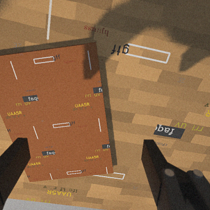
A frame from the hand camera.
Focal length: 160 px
What's the z-distance of the spot at [121, 129] from the camera? Use a full sentence.

Along the camera's viewing axis, the spot at [121, 129] is 20.6 cm out.

What's the distance to the book at [53, 109] from the camera position? Use a full sentence.

The z-distance from the camera to the book at [53, 109] is 17.9 cm.

closer one? the spot at [65, 137] / the spot at [201, 149]
Use a full sentence.

Out of the spot at [65, 137] and the spot at [201, 149], closest to the camera is the spot at [65, 137].

